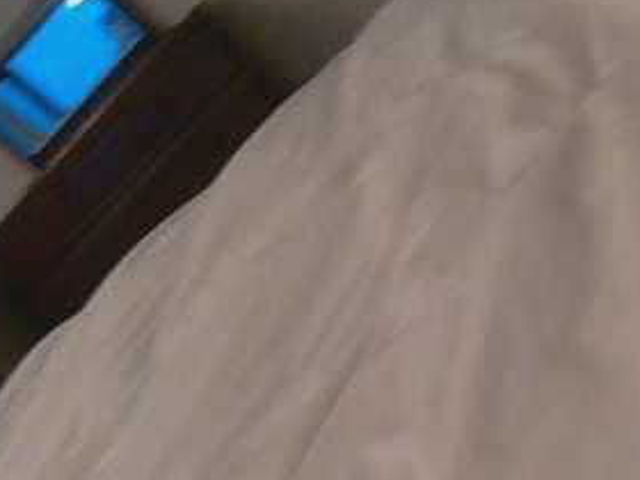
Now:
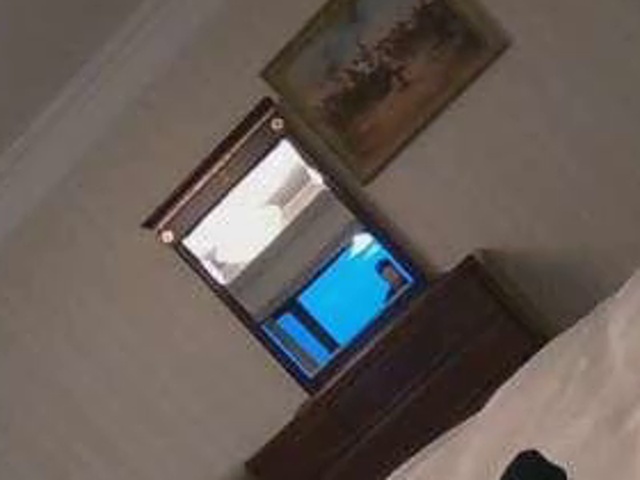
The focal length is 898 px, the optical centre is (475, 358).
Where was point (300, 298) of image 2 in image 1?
[11, 63]
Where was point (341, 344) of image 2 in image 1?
[66, 114]
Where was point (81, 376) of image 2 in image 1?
out of view
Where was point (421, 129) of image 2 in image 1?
out of view
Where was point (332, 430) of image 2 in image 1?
[67, 212]
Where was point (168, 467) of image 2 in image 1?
out of view
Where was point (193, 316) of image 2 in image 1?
out of view
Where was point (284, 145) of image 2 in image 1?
out of view
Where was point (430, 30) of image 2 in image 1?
out of view
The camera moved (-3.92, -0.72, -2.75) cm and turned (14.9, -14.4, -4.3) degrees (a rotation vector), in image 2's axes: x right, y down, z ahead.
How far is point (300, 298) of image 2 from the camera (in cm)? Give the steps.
Match in image 1: (11, 63)
Lens distortion: small
Corrected for the turn = (11, 63) rotated by (-14.9, 14.4, 4.3) degrees = (296, 300)
Disparity in x = 296 - 300 = -4 px, too small to triangulate
Depth ≈ 361.6 cm
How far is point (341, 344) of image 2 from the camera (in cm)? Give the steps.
Match in image 1: (66, 114)
Lens distortion: small
Corrected for the turn = (66, 114) rotated by (-14.9, 14.4, 4.3) degrees = (334, 344)
Disparity in x = 334 - 341 = -7 px, too small to triangulate
Depth ≈ 363.1 cm
